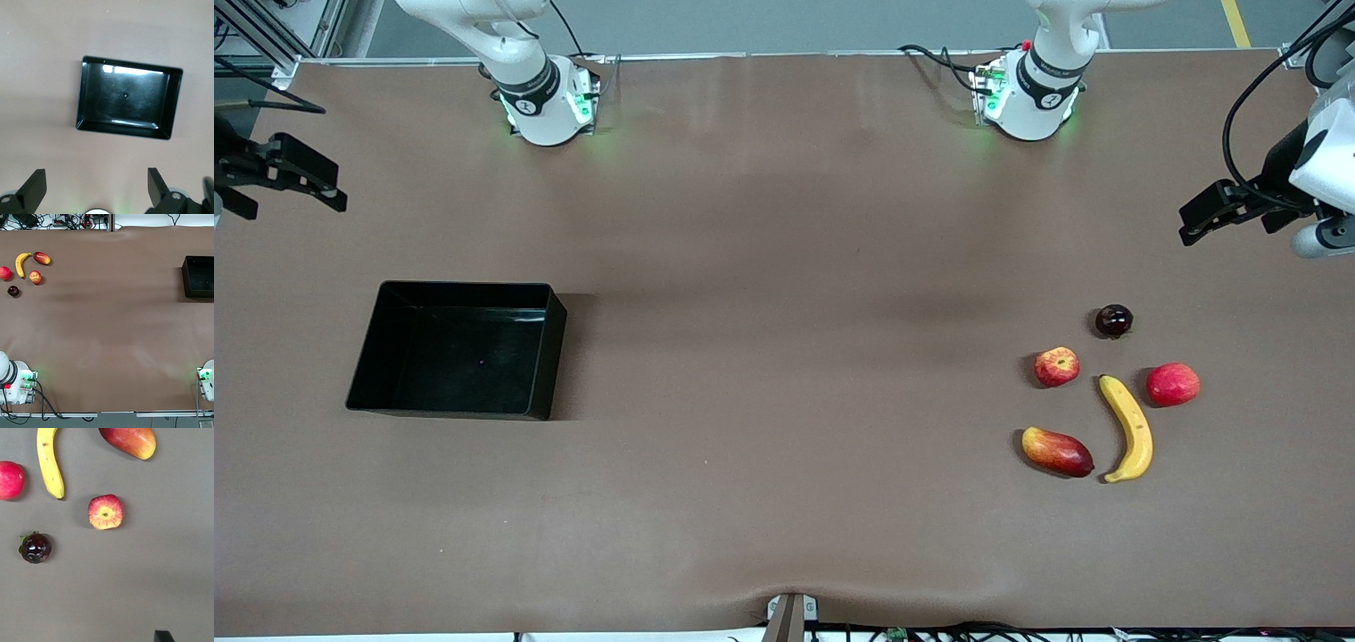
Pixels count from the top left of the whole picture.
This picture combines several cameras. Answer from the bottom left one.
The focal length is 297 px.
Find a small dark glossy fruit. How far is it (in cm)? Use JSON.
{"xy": [37, 548], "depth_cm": 57.2}
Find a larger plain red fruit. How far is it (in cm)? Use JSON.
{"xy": [3, 480], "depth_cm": 53.8}
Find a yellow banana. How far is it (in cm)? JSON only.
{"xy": [50, 442], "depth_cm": 55.3}
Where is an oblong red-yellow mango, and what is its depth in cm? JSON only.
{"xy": [127, 432], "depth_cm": 52.1}
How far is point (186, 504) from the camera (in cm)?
58.8
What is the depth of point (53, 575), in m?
0.63
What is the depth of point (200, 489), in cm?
58.1
